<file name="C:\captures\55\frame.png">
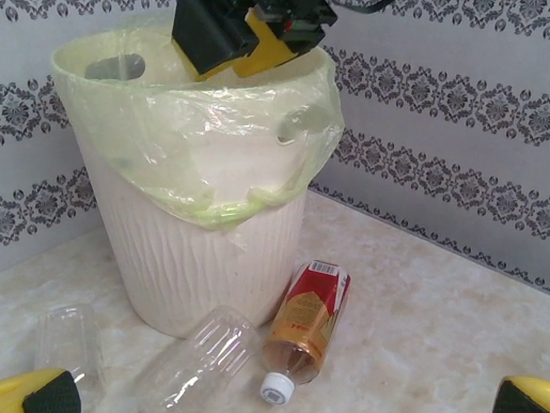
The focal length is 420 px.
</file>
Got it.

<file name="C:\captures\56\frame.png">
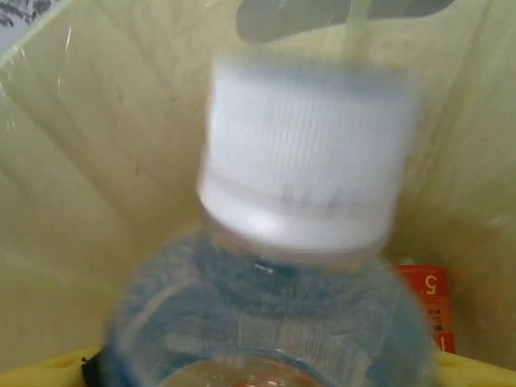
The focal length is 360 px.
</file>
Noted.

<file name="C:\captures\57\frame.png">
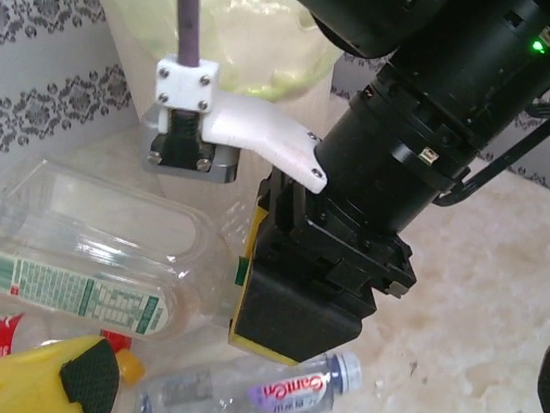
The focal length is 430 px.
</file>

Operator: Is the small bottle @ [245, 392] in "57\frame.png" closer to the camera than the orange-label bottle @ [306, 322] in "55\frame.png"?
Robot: yes
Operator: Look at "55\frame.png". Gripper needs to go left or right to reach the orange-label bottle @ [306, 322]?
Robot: right
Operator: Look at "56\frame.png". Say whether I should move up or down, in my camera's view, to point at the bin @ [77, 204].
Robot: up
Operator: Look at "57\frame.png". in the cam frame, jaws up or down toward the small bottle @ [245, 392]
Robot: down
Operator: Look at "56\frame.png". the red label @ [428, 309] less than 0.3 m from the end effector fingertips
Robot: yes
